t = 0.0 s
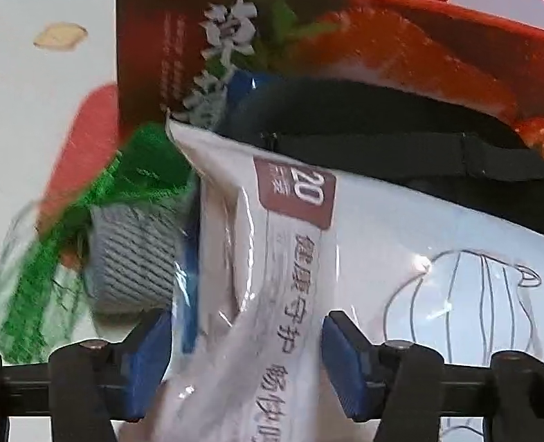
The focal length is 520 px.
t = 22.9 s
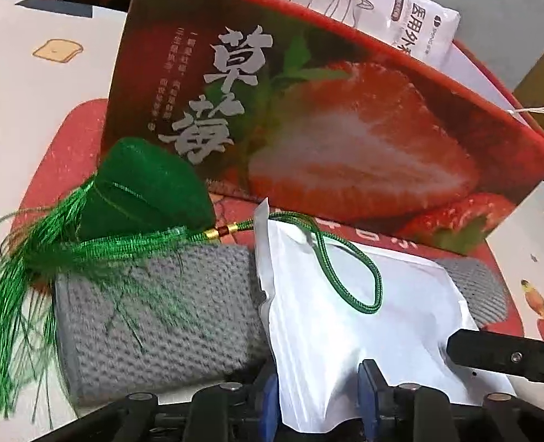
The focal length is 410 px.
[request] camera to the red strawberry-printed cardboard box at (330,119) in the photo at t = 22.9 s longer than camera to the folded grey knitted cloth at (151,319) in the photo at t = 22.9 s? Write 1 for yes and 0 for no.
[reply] 1
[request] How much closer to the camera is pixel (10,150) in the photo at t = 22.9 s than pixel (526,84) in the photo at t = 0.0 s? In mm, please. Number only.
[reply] 62
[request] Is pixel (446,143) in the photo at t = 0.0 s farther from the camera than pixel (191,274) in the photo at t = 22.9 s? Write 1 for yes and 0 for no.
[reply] 1
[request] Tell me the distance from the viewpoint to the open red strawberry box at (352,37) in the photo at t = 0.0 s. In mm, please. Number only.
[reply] 262
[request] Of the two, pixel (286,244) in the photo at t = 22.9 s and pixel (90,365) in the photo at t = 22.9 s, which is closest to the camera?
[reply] pixel (90,365) in the photo at t = 22.9 s
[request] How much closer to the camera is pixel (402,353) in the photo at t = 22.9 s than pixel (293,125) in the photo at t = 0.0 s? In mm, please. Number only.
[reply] 48
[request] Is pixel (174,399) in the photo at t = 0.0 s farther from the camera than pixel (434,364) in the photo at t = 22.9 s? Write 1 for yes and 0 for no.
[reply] 0
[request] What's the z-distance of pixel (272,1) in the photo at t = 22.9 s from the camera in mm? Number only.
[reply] 178
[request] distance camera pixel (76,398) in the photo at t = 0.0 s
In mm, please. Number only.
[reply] 79
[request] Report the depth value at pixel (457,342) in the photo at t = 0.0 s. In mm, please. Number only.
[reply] 180
